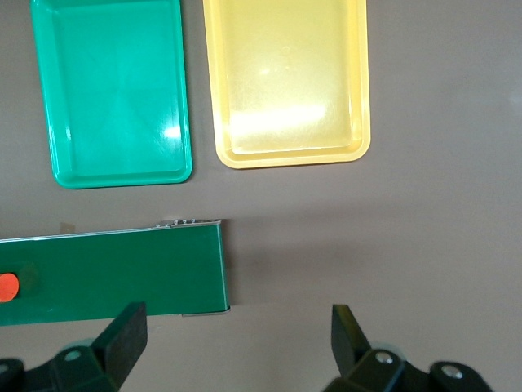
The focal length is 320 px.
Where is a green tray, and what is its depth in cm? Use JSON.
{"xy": [111, 65], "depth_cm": 56.0}
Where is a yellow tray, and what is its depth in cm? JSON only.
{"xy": [289, 59], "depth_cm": 54.8}
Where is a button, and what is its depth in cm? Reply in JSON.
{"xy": [10, 285], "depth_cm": 52.9}
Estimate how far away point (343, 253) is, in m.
0.59
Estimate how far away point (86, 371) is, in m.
0.10
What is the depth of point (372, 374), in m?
0.10
